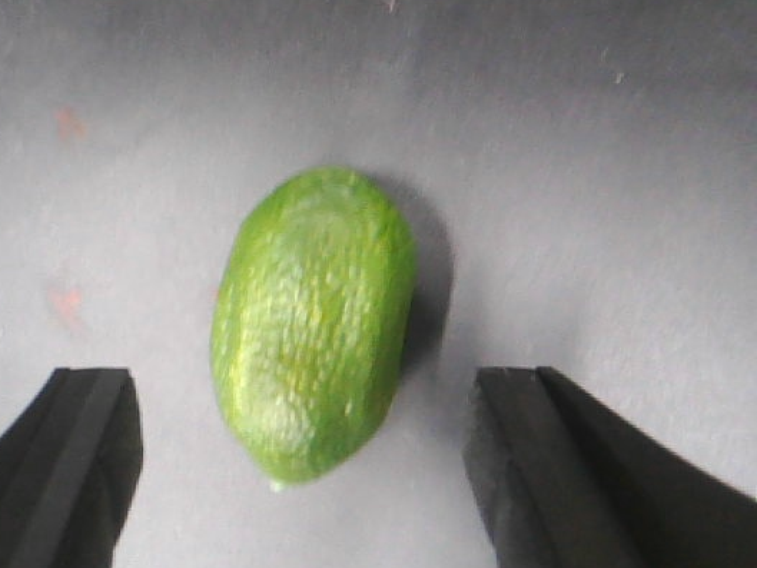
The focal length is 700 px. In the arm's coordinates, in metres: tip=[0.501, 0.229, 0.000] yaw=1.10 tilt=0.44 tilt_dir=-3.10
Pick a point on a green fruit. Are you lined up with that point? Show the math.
Green fruit: at (316, 291)
Going straight down, the gripper lands at: (340, 359)
Error right in the image ≈ -0.006 m
Error up in the image ≈ 0.016 m
Image right, in the arm's axes = (cos(yaw), sin(yaw)) = (cos(1.10), sin(1.10)) = (0.454, 0.891)
Image up, in the arm's axes = (-sin(yaw), cos(yaw)) = (-0.891, 0.454)
Move = error right · image right + error up · image up = -0.006 · (0.454, 0.891) + 0.016 · (-0.891, 0.454) = (-0.017, 0.002) m
New position = tip + move = (0.501, 0.229) + (-0.017, 0.002) = (0.484, 0.231) m
Length of the move = √((-0.017)² + 0.002²) = 0.017 m
Lined up (within 0.02 m)? 0.017 < 0.02, so yes
